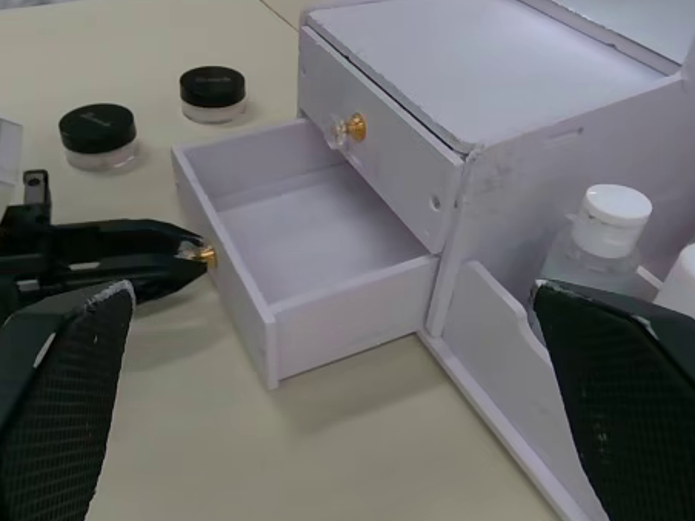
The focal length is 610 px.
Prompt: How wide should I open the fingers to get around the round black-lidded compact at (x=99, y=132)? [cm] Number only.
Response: 4.8

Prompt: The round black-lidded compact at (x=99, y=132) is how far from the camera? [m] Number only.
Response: 0.409

